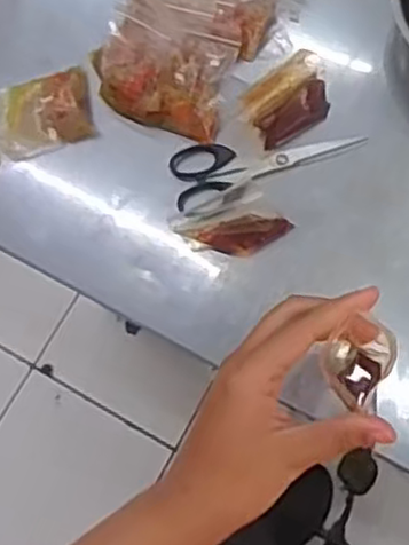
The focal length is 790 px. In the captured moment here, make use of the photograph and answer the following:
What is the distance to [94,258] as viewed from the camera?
0.626m

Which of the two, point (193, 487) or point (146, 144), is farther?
point (146, 144)

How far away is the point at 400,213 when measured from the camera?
594mm

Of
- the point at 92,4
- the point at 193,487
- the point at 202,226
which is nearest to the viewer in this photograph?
the point at 193,487

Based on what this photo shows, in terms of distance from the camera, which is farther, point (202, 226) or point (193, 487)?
point (202, 226)

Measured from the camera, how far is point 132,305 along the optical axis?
0.616 m

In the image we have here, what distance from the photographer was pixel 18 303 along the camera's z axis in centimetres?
151.4

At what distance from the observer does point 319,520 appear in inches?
53.56

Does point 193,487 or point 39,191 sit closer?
point 193,487

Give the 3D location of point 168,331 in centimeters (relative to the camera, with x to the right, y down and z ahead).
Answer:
(-2.5, 4.2, 61.0)

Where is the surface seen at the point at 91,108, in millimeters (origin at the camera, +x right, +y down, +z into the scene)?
(-92, -134, 649)

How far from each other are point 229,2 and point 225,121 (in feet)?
0.320

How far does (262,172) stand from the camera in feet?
2.008

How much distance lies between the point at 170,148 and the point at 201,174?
0.039m

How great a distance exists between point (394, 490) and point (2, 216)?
943mm

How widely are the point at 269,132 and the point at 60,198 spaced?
0.173 metres

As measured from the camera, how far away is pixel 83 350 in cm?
150.4

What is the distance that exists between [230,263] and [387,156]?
150mm

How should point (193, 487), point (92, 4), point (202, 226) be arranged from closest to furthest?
point (193, 487)
point (202, 226)
point (92, 4)

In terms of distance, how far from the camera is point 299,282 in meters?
0.594

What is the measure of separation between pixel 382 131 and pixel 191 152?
0.154 meters

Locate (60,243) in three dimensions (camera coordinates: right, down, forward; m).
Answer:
(-0.109, -0.025, 0.632)

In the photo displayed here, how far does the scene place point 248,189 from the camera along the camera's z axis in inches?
24.03
